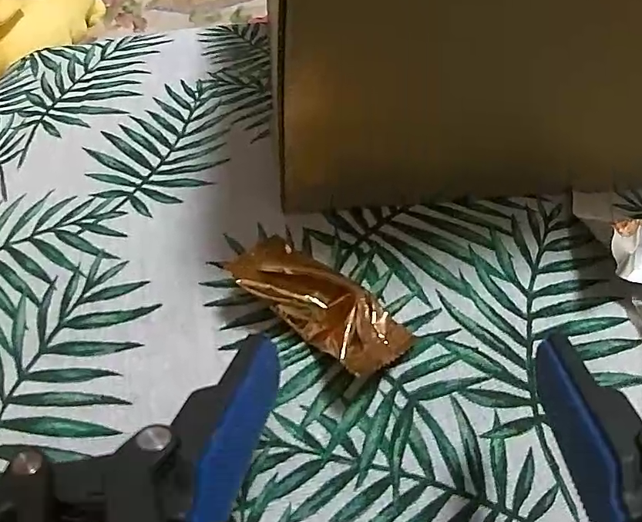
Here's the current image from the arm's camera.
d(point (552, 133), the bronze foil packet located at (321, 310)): 12.6cm
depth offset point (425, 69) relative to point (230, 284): -3.2cm
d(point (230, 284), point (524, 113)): 13.6cm
